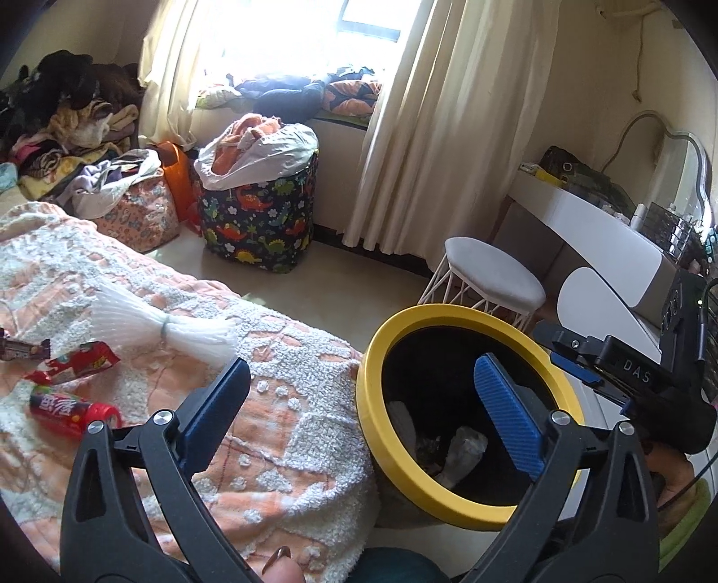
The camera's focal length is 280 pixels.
1. How much distance separates the camera from the spot at (467, 137) (cm)? Roughly is fine. Just the number.
99
2. How much distance separates the camera from the spot at (437, 248) (cm)? Roughly is fine. Just the number.
127
3. How much distance separates the camera from the spot at (312, 480) (cm)? Roughly is fine. Just the number.
16
4. How much distance separates the camera from the spot at (432, 141) (cm)? Roughly is fine. Just the number.
100
5. How much distance separates the camera from the spot at (430, 408) (cm)? Roughly is fine. Just the number.
38
